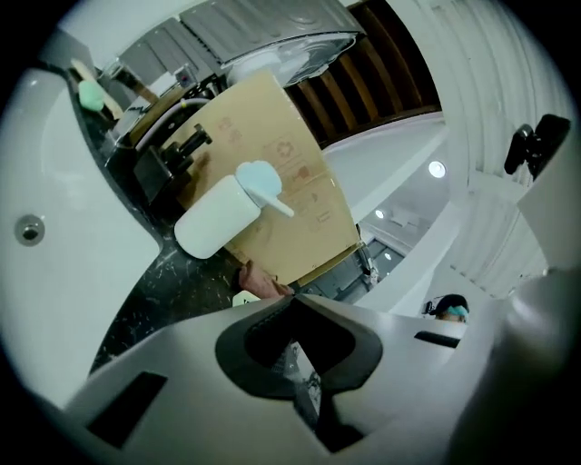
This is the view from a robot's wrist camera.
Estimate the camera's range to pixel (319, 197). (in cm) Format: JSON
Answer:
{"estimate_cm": 31.5}
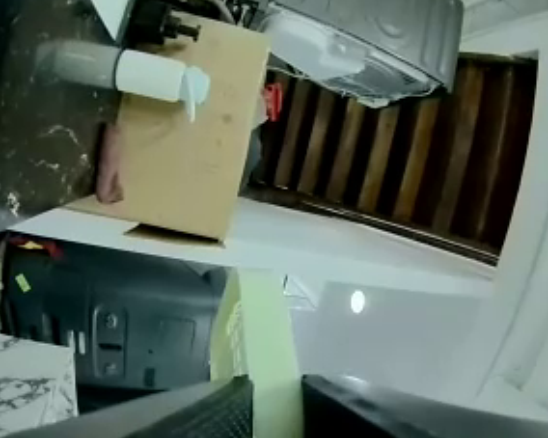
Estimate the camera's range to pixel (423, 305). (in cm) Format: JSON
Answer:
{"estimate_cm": 192.3}
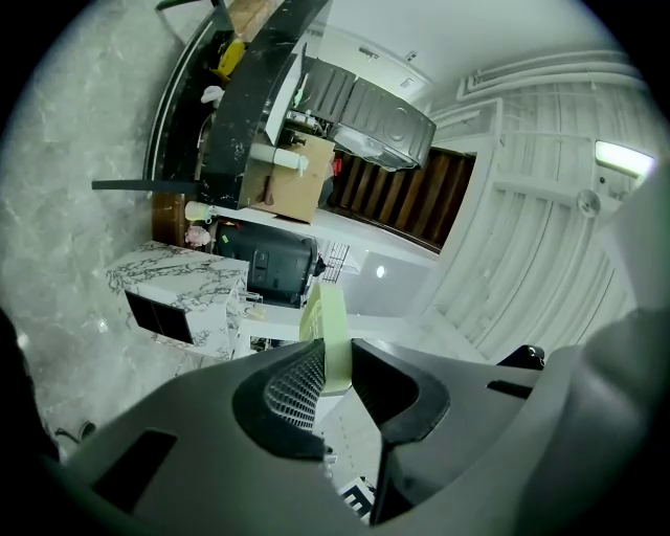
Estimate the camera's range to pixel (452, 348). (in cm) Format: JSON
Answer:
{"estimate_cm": 142.1}
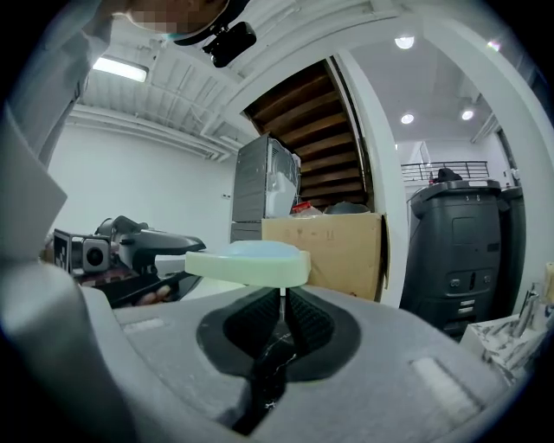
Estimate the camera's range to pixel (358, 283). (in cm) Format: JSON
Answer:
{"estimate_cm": 39.1}
